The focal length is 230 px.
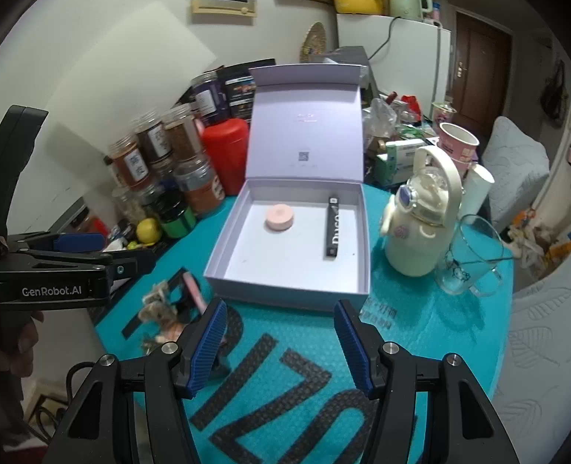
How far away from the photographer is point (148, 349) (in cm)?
24.7

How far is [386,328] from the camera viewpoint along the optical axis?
0.274 meters

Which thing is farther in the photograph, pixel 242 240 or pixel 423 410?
pixel 242 240

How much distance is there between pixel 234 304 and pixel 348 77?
0.476m

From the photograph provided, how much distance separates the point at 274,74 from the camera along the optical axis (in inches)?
15.42

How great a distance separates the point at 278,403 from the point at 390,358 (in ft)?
0.769

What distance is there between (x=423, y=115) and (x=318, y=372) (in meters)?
0.914

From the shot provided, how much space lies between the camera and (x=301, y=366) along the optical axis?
255mm

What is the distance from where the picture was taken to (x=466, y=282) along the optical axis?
9.78 inches

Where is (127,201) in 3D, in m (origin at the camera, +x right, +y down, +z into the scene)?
(-0.350, -0.073, 0.415)

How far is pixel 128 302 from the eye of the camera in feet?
1.108

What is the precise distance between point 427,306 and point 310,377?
0.201 metres

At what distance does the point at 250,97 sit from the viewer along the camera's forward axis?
44.9cm

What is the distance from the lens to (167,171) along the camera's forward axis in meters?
0.415

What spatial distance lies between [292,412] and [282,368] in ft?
0.205

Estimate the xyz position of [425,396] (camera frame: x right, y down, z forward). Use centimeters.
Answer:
(18.8, 21.3, 19.9)

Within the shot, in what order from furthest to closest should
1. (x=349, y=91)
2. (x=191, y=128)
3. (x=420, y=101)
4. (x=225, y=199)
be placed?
(x=420, y=101) → (x=225, y=199) → (x=349, y=91) → (x=191, y=128)

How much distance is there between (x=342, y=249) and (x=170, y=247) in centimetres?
32.9

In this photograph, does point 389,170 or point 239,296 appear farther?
point 389,170

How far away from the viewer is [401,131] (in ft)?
1.569

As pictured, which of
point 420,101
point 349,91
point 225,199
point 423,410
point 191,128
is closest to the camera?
point 423,410

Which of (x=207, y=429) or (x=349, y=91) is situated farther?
(x=349, y=91)

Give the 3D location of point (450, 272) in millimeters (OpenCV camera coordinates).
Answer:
(244, 57, 267)
